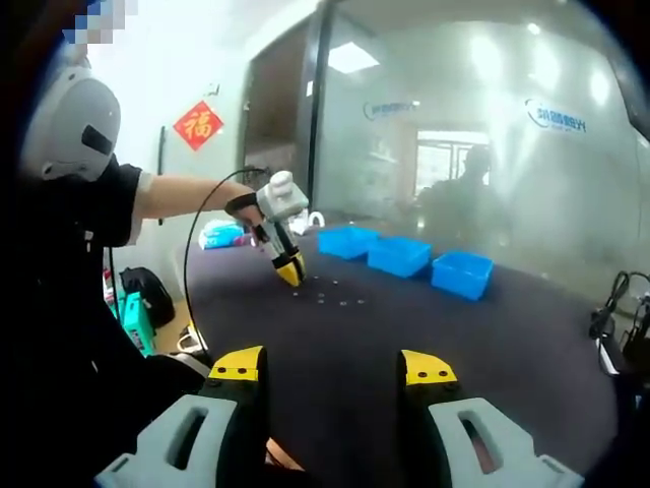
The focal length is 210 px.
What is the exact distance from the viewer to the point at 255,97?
137.7cm

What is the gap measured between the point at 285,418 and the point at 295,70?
162.7cm

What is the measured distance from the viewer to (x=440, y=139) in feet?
1.96

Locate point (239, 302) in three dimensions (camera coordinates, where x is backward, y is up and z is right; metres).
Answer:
(-0.311, -0.084, -0.154)

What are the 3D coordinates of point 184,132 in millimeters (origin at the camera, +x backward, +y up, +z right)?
(-1180, 917, -1187)

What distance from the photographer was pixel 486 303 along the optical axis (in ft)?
1.07

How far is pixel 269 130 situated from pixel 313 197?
75.5 cm

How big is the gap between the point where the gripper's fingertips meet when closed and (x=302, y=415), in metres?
0.09

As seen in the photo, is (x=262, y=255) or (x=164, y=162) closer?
(x=262, y=255)

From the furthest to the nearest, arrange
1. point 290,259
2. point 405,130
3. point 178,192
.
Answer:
point 405,130 → point 290,259 → point 178,192

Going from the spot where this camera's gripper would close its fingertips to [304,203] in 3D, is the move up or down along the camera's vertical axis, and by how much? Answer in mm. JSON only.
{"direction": "up", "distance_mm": 134}

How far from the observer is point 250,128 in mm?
1495

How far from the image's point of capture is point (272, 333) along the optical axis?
0.811 ft

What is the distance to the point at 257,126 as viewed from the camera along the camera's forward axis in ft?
4.68

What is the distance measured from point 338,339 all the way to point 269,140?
4.911 feet

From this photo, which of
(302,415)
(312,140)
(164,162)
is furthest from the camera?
(164,162)

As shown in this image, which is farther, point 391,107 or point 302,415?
point 391,107

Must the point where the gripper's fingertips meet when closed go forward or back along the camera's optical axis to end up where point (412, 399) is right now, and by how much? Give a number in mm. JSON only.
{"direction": "back", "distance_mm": 64}

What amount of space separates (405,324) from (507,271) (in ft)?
1.52

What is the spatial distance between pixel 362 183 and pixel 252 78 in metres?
1.60

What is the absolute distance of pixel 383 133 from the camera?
73.6cm

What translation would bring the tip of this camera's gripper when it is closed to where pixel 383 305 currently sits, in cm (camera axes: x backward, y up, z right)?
(-20.3, -3.4, 6.4)

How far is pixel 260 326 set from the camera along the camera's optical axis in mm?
258

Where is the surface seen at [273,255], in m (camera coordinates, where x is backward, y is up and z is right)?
(-0.353, -0.010, -0.105)

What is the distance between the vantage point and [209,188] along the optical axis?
1.036 ft

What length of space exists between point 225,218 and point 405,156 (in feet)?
4.93

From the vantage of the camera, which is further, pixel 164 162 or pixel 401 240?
pixel 164 162
